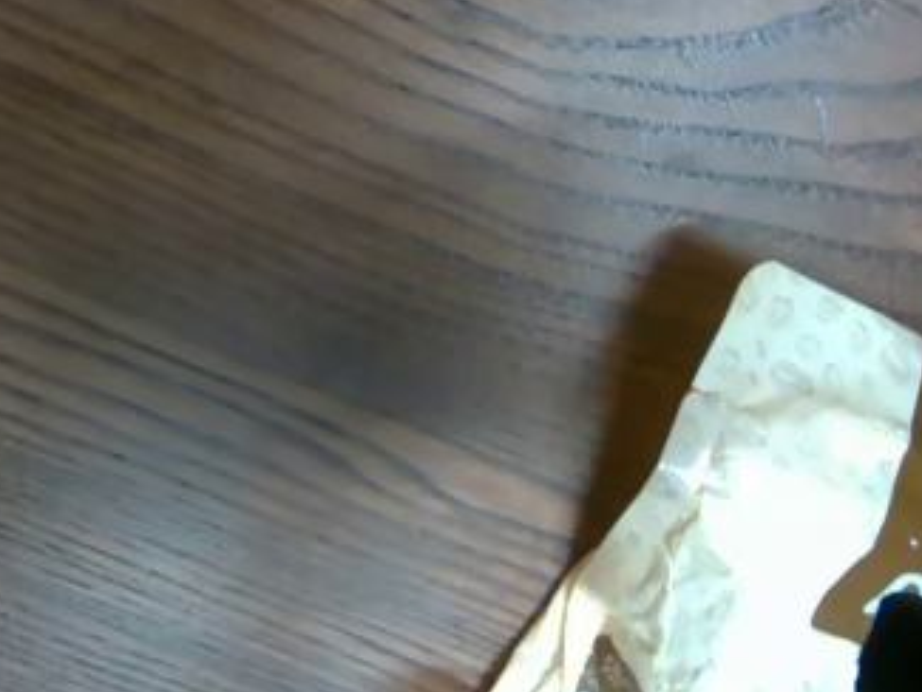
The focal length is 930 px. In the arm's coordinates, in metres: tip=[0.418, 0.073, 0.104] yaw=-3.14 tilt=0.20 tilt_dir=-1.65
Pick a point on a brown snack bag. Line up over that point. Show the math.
Brown snack bag: pixel (866, 477)
Where the gripper would land: (398, 334)
Error right in the picture: about 0.088 m
Error up in the picture: about -0.017 m
Picture right, in the arm's axes = (cos(yaw), sin(yaw)) = (cos(-3.14), sin(-3.14)) = (-1.000, -0.002)
Picture up, in the arm's axes = (-sin(yaw), cos(yaw)) = (0.002, -1.000)
Move = error right * picture right + error up * picture up = 0.088 * (-1.000, -0.002) + (-0.017) * (0.002, -1.000) = (-0.088, 0.017) m
Goal = tip + move = (0.418, 0.073) + (-0.088, 0.017) = (0.330, 0.090) m
Distance to move = sqrt((-0.088)^2 + 0.017^2) = 0.090 m
Lined up to begin with (within 0.02 m)? 0.090 >= 0.02, so no
